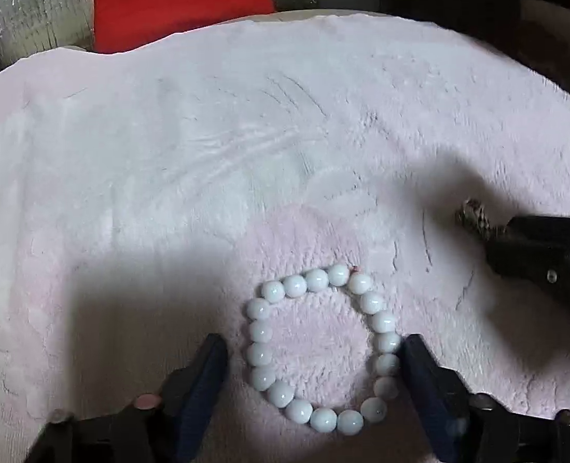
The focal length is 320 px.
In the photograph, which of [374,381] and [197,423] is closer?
[197,423]

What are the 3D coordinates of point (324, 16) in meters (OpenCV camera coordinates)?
(0.051, -0.319, 0.390)

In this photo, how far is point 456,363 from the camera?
0.107m

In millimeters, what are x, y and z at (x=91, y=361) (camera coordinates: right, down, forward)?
(-89, 56, 116)

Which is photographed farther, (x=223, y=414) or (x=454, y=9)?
(x=454, y=9)

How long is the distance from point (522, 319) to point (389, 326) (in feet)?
0.228

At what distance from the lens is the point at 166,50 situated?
0.363 metres

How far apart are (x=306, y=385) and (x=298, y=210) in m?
0.083

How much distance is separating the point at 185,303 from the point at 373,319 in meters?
0.080

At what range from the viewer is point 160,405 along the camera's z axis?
0.229ft

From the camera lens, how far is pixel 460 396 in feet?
0.225

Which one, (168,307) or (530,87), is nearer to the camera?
(168,307)

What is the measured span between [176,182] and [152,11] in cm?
59.0

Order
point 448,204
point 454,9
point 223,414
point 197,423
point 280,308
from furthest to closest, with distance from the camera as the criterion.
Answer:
point 454,9 > point 448,204 > point 280,308 > point 223,414 > point 197,423

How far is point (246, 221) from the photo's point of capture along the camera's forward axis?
0.154 m

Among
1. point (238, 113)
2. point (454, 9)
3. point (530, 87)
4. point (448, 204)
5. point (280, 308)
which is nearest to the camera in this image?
point (280, 308)

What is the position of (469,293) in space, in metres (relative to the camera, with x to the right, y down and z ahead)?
(0.083, 0.027, 0.126)

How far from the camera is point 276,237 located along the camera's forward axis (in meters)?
0.148

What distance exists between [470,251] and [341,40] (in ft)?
0.990

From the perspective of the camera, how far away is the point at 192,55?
327 millimetres

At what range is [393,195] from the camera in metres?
0.163

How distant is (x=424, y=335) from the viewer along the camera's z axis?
0.116 m

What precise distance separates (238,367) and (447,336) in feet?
0.282
